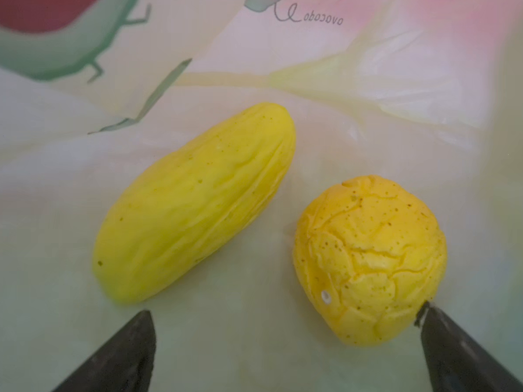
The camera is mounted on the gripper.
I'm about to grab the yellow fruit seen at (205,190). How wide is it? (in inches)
2.1

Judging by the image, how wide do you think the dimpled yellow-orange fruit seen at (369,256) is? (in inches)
2.7

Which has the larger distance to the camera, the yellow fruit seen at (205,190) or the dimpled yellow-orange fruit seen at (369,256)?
yellow fruit

